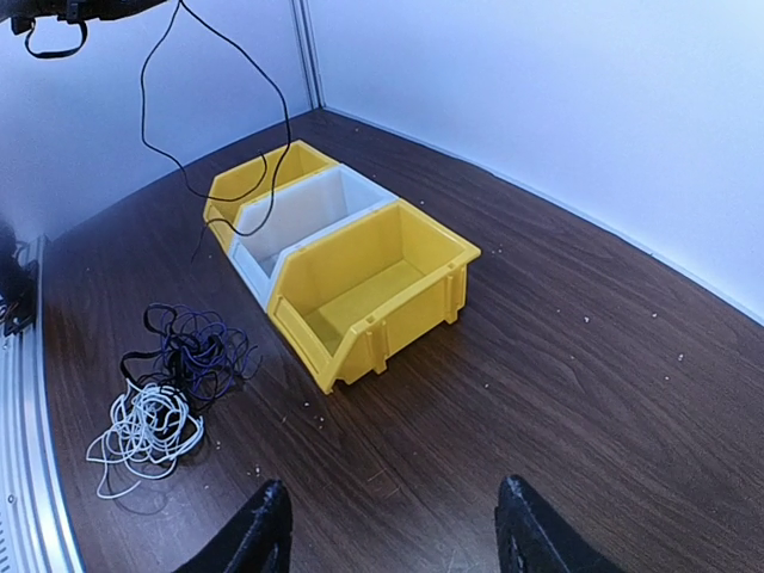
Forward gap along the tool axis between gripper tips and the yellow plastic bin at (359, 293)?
Approx. 33.8 cm.
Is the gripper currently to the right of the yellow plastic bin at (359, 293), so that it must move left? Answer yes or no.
Yes.
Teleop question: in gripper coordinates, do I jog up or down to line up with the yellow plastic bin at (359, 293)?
Down.
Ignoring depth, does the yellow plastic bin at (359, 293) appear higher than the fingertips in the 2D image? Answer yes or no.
Yes.
